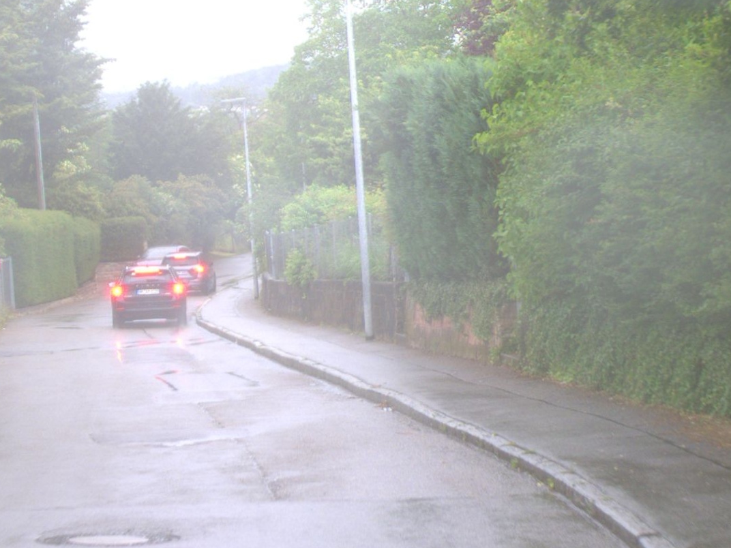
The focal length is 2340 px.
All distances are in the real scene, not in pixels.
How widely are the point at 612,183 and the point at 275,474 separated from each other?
4242 millimetres

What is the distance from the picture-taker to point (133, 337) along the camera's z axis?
5424 cm

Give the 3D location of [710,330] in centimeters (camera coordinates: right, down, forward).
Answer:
(267, 44, 1812)

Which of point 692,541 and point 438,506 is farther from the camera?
point 438,506

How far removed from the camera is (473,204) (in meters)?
27.3

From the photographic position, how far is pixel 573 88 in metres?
23.0

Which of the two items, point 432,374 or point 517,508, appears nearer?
point 517,508

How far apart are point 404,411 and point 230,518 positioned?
8.93m

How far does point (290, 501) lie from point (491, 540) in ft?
9.46

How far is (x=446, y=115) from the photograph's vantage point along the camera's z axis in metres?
27.5

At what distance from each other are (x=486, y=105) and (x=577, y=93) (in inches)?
213

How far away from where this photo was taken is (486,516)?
13.8m

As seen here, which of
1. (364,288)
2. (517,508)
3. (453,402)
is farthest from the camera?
(364,288)

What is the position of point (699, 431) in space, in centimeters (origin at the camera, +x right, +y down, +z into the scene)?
(245, 115, 1711)

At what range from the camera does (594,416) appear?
1903 centimetres

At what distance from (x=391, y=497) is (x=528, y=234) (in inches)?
336

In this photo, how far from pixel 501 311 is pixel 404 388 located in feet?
8.96

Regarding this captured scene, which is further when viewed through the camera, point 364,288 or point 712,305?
point 364,288

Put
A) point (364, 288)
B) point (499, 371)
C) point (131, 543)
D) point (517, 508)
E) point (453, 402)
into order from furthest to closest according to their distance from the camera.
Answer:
point (364, 288)
point (499, 371)
point (453, 402)
point (517, 508)
point (131, 543)

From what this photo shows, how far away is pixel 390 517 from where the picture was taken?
45.7 feet

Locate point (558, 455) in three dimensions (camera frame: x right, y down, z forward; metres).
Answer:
(1.36, 1.28, 16.52)

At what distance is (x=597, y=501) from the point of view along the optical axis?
13800 millimetres

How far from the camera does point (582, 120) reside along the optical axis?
795 inches
